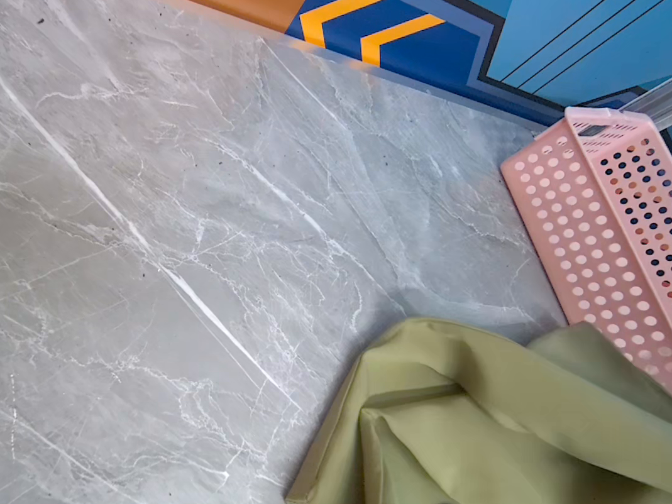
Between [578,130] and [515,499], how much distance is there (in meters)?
0.424

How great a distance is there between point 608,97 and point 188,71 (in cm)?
66.2

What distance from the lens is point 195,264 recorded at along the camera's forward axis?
11.00 inches

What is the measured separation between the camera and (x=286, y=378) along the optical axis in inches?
11.56

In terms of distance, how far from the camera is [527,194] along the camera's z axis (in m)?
0.576

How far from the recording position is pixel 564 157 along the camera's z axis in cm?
54.7

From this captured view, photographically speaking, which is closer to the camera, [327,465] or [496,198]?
[327,465]

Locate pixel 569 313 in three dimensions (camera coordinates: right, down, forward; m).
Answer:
(0.252, 0.070, 0.560)

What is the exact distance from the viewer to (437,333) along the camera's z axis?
0.364 meters

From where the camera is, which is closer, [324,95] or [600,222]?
[324,95]

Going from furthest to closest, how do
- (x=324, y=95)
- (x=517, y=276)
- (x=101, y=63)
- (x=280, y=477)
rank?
1. (x=517, y=276)
2. (x=324, y=95)
3. (x=101, y=63)
4. (x=280, y=477)

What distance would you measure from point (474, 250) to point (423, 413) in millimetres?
210

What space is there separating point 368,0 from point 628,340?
42.4 centimetres

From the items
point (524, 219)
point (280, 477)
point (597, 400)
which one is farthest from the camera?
point (524, 219)

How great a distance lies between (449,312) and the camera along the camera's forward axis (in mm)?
434

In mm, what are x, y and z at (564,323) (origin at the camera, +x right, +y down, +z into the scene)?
(246, 79, 555)

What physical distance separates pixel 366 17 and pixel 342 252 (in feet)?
0.857

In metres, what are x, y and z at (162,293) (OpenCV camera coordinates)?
(-0.113, 0.025, 0.256)

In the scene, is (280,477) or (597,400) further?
(597,400)

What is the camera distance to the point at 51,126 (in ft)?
0.814

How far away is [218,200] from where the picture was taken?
312 mm

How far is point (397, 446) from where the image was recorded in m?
0.321

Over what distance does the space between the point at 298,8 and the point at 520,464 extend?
1.419 feet
